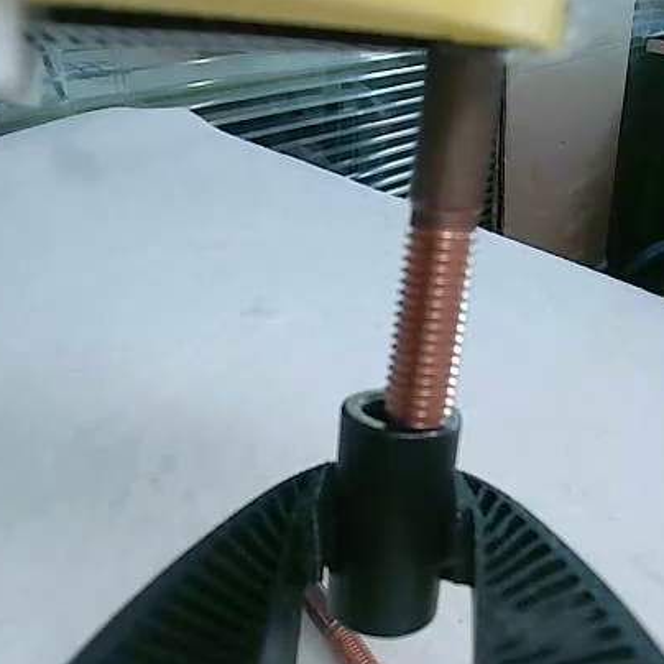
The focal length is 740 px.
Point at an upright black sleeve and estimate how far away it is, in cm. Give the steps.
Pixel: (391, 530)
Endpoints: (324, 504), (455, 526)
Span in pixels = sqrt((455 - 324)^2 + (526 - 504)^2) = 133 px
Physical span ≈ 2.2 cm
Depth = focal length * physical span / span in pixels = 740 * 2.2 / 133 = 12.2 cm
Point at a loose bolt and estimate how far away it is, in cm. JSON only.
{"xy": [349, 653], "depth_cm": 23.4}
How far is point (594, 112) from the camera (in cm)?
158.1
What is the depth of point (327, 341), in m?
0.407
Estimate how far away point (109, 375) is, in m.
0.367
